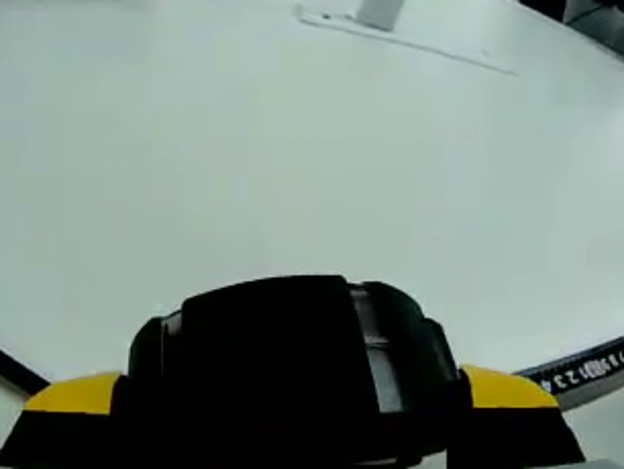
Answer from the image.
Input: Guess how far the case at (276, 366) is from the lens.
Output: Approx. 0.077 metres.
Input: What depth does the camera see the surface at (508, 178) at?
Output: Approx. 0.313 metres.
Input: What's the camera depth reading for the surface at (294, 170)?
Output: Approx. 0.248 metres.
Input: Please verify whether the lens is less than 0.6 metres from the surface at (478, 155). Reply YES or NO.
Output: YES.
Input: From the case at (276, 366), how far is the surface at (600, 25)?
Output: Approx. 1.588 metres.
